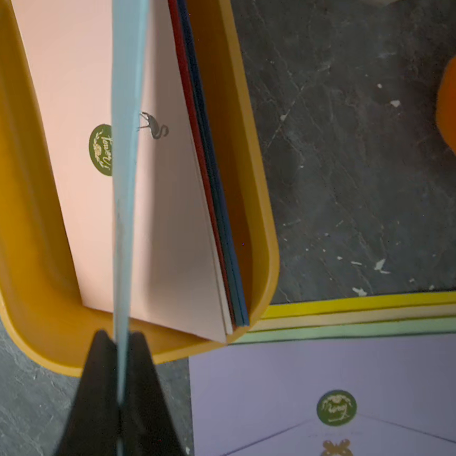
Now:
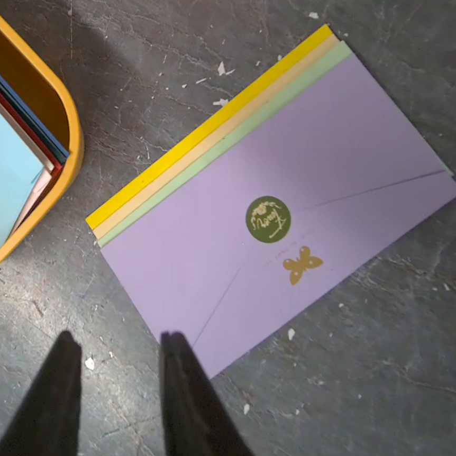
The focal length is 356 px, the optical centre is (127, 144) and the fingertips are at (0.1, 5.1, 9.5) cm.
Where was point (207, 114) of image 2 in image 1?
[342, 293]
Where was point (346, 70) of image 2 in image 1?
out of view
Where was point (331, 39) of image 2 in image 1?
out of view
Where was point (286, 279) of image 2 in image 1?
[318, 452]
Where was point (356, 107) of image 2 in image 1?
out of view
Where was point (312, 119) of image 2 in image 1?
[425, 361]
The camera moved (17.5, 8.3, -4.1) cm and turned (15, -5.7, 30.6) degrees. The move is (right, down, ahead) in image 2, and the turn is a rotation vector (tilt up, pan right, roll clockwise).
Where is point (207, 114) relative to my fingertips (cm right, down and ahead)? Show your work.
Match in image 1: (342, 293)
Lens distortion: small
Corrected for the turn = (342, 293) rotated by (-15, 5.7, -30.6) degrees = (505, 254)
Shift in x = 505 − 207 = 298 px
Pixels from centre = 505 − 127 = 378 px
Depth = (focal length × move right − pixels from centre × move ahead) / shift = (356 × 17.5 − 378 × (-4.1)) / 298 = (6230 − (-1549.8)) / 298 = 7779.8 / 298 = 26.1 cm
Right of the camera = (x − centre x) × depth / focal length = (207 − 127) × 26.1 / 356 = 5.9 cm
Down from the camera = (y − centre y) × depth / focal length = (114 − 144) × 26.1 / 356 = -2.2 cm
From the fingertips = (right, down, depth) − fingertips = (5.9, -2.2, 26.1) − (0.1, 5.1, 9.5) = (5.8, -7.3, 16.6) cm
Is that point where the fingertips would close? no
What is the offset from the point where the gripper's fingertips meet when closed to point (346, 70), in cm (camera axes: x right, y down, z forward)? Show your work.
Match in image 1: out of view, so can't triangulate
Estimated depth ≈ 24.8 cm
Right of the camera ≈ 15.3 cm
Down from the camera ≈ -4.8 cm
From the fingertips = (right, down, depth) − fingertips = (15.3, -4.8, 24.8) − (0.1, 5.1, 9.5) = (15.2, -9.9, 15.3) cm
Is that point where the fingertips would close? no
